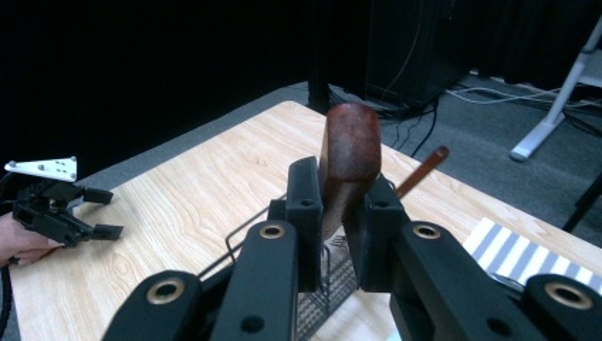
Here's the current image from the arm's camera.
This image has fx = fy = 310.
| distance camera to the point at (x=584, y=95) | 178.4 cm |
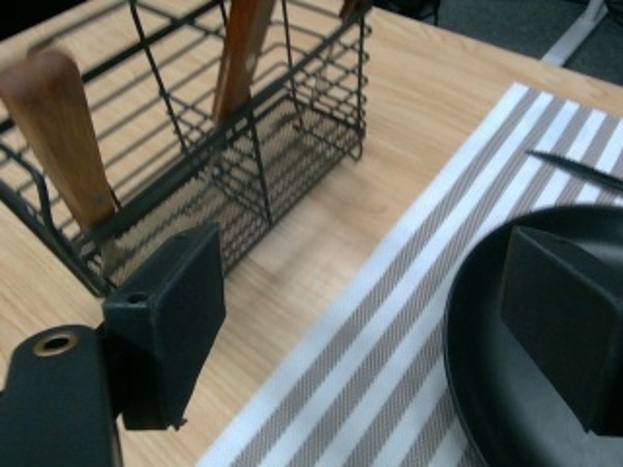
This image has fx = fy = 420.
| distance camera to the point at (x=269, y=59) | 43.7 cm |
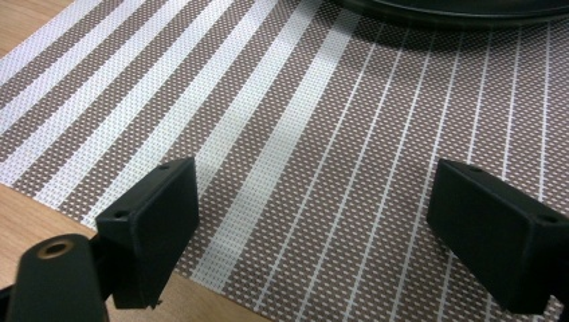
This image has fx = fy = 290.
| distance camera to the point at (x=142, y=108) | 12.6 cm |
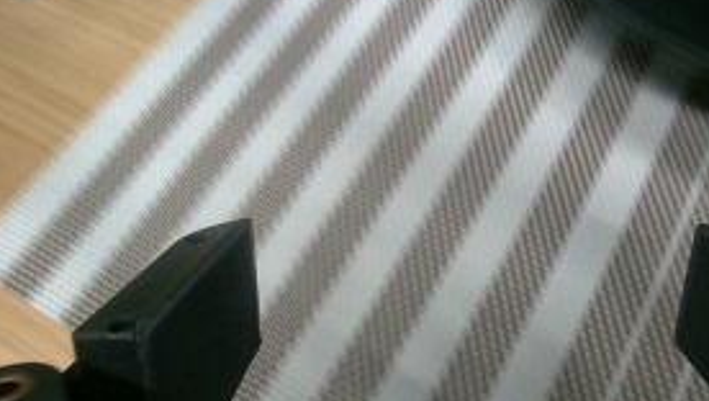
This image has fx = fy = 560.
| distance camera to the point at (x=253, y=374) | 13.2 cm |
